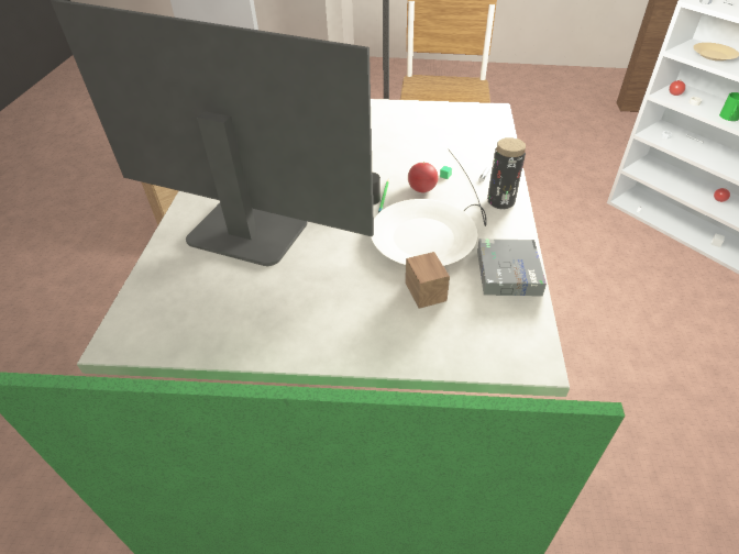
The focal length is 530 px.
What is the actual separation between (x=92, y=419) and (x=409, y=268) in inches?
21.98

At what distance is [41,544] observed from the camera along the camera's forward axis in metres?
1.601

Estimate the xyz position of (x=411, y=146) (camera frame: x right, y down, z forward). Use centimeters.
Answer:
(11.4, -34.8, 141.6)

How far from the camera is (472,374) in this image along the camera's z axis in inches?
35.09

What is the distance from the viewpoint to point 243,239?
1.143 meters

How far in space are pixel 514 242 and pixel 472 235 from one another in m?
0.091

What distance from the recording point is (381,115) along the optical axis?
5.051 ft

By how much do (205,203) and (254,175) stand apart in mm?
260

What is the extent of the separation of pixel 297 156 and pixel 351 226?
16.8cm

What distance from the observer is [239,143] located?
3.299 ft

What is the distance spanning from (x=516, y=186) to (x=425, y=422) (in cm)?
65.8

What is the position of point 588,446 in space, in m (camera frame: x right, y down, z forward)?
(0.305, 0.236, 0.722)

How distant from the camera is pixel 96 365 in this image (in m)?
0.933

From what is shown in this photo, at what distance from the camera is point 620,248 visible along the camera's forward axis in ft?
8.036

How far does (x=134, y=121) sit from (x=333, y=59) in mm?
477

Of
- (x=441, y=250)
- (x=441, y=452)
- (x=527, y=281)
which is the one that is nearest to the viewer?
(x=441, y=452)

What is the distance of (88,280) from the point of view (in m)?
2.385

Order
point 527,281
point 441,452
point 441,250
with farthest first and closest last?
point 441,250, point 527,281, point 441,452

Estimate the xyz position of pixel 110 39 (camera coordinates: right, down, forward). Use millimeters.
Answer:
(-450, -415, 955)

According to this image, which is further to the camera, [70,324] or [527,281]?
[70,324]

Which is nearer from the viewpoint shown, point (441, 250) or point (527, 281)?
point (527, 281)

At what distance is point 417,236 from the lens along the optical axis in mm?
1144
